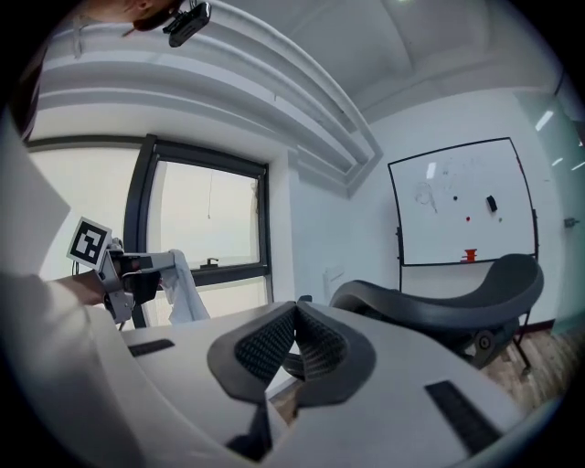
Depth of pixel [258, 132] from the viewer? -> 771 mm
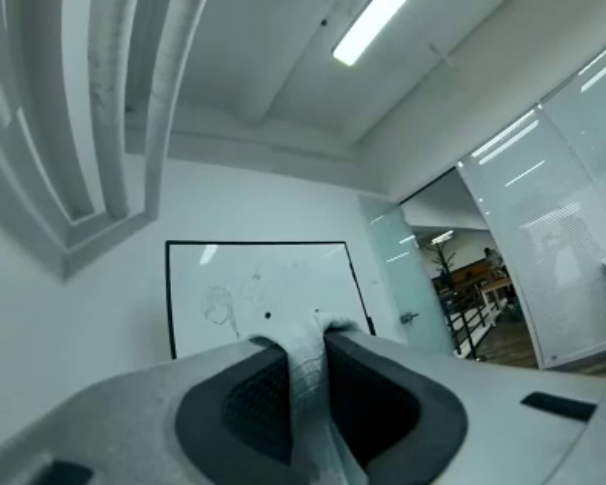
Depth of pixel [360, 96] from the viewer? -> 2371 mm
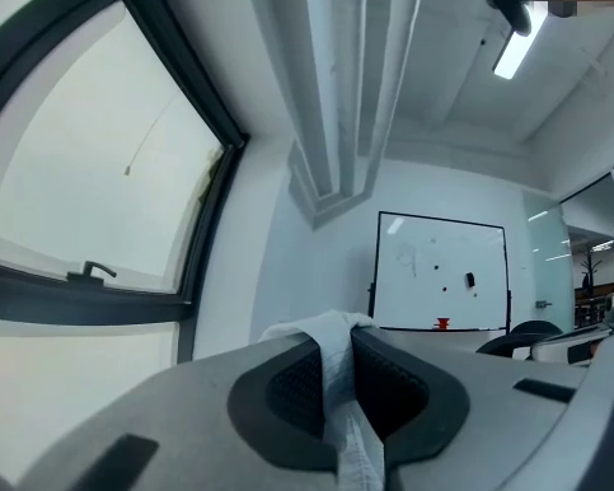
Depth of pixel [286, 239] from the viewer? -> 1153 mm
